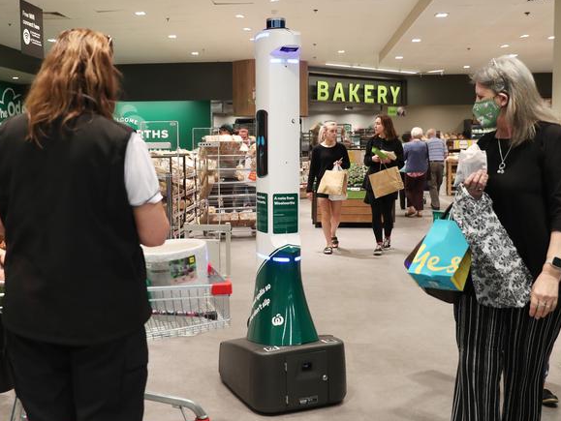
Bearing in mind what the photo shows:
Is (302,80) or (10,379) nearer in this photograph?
(10,379)

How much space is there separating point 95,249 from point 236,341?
191 centimetres

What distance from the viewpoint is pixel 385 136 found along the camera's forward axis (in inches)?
295

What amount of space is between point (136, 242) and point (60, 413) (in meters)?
0.46

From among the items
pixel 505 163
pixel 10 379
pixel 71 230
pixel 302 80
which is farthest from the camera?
pixel 302 80

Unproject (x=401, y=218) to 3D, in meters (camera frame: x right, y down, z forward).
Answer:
(2.08, 0.13, 11.25)

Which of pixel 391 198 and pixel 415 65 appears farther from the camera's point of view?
pixel 415 65

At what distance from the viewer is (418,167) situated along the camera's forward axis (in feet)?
36.3

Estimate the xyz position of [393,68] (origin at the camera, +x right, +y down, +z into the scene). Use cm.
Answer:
(335, -421, 1934)

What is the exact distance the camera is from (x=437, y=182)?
42.8 feet

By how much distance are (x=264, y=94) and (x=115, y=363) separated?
1.82m

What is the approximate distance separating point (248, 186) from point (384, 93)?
12.7 meters

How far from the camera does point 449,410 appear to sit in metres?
3.09

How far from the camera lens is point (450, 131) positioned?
867 inches

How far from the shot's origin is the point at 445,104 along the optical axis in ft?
70.1

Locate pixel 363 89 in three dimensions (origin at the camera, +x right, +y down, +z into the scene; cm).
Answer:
(259, -377, 2035)

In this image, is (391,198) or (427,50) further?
(427,50)

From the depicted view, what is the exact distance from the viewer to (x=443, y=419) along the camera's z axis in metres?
2.99

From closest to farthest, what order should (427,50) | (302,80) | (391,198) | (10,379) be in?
(10,379)
(391,198)
(427,50)
(302,80)

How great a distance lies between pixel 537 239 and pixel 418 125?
2048cm

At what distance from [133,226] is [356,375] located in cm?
236

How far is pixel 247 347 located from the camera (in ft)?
10.1

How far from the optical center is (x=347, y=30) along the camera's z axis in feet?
42.8
